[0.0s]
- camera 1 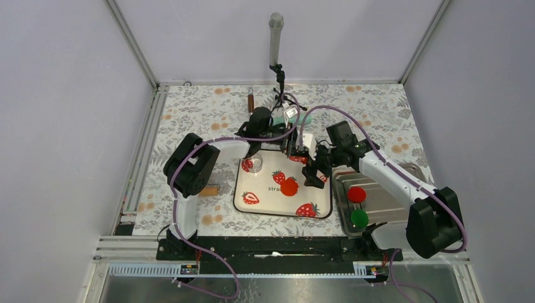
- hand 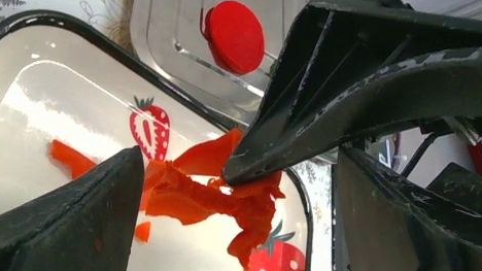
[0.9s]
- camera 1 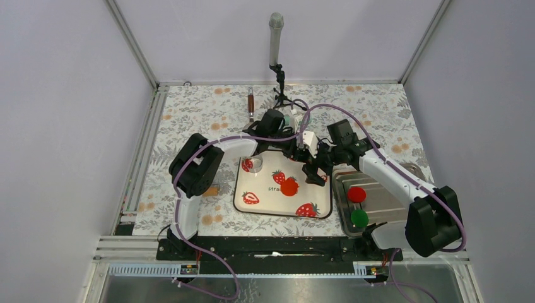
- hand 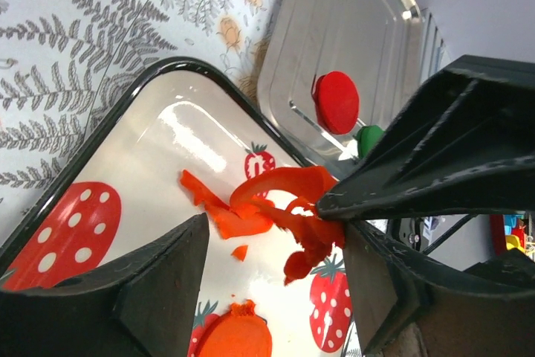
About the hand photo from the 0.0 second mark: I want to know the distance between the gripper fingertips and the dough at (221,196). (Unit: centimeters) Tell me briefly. Distance is 2.4 cm.
